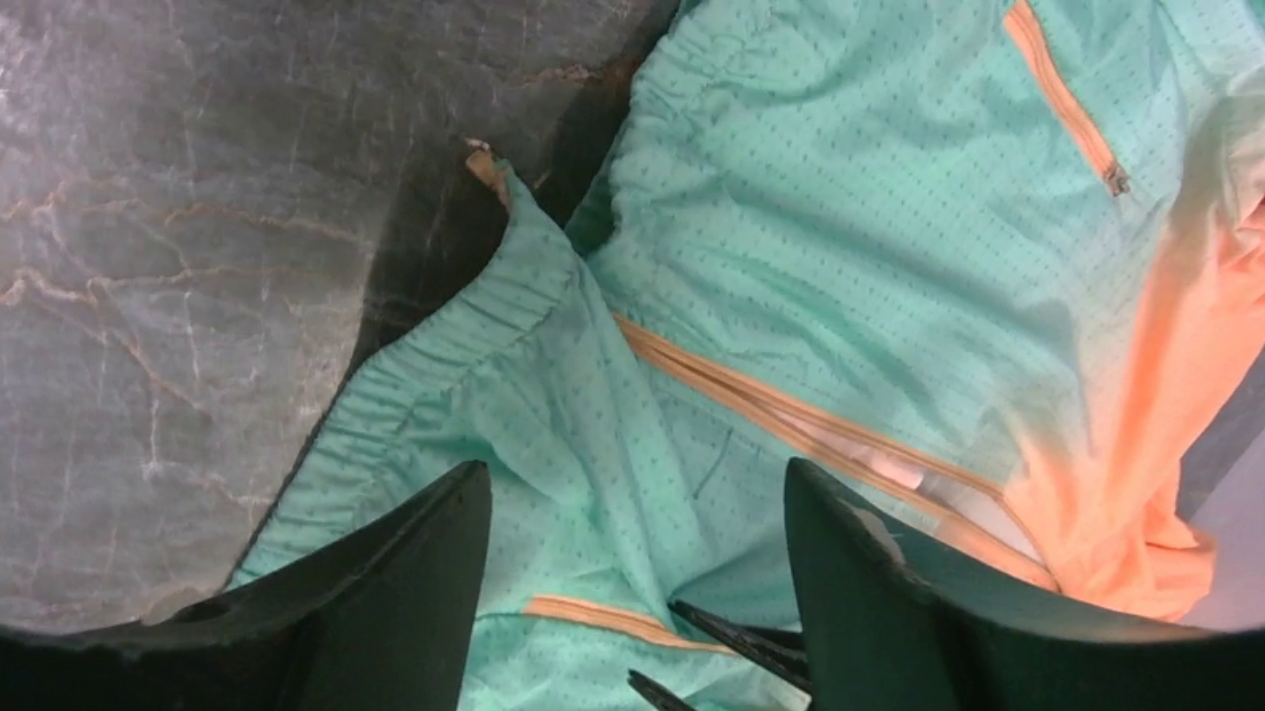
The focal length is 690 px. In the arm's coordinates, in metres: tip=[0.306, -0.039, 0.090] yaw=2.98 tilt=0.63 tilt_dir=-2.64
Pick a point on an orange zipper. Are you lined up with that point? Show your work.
Orange zipper: at (554, 607)
Where the gripper would land if it went straight down: (530, 365)
Gap right in the image: about 0.006 m
Gap up in the image: about -0.112 m
Image right, in the arm's axes = (cos(yaw), sin(yaw)) = (cos(2.98), sin(2.98)) = (-0.987, 0.161)
Image up, in the arm's axes = (-sin(yaw), cos(yaw)) = (-0.161, -0.987)
Move = gap right * image right + gap up * image up = 0.006 * (-0.987, 0.161) + (-0.112) * (-0.161, -0.987) = (0.012, 0.112) m
New position = tip + move = (0.306, -0.039) + (0.012, 0.112) = (0.318, 0.073) m
Distance to move = sqrt(0.012^2 + 0.112^2) = 0.113 m
Lined up (within 0.02 m)? 0.113 >= 0.02, so no
